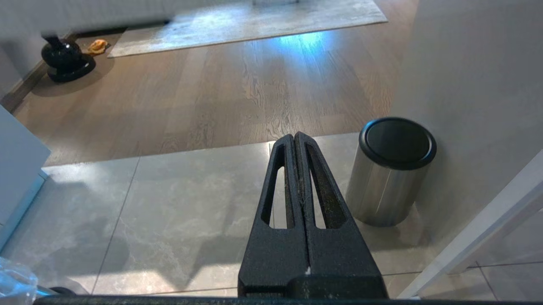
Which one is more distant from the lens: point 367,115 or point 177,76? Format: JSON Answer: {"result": "point 177,76"}
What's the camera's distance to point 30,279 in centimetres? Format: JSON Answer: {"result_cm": 67.6}
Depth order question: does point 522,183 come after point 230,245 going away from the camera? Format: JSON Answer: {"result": false}
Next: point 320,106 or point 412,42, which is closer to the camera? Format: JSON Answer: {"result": "point 412,42"}
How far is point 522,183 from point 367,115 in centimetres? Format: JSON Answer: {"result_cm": 96.6}
